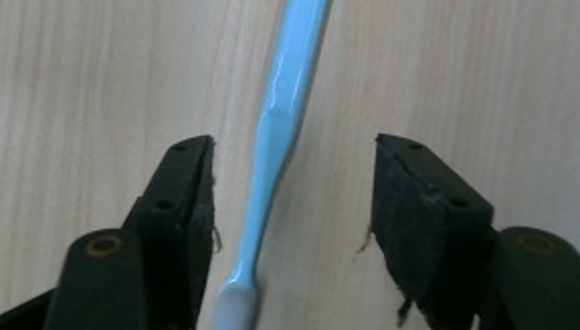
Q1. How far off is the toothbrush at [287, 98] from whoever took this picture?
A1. approx. 13.8 cm

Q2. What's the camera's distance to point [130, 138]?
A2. approx. 14.6 cm

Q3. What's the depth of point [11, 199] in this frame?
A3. approx. 15.3 cm

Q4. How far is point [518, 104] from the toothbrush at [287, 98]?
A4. approx. 6.7 cm

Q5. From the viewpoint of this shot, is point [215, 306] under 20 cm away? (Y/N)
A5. Y

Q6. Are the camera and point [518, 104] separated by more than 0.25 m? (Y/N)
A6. N

